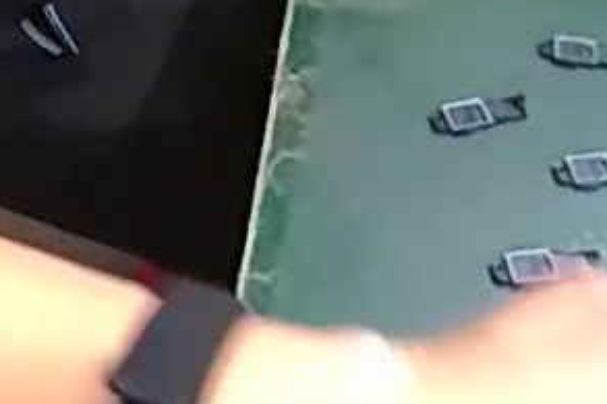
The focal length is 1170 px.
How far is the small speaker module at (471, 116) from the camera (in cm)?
47.3
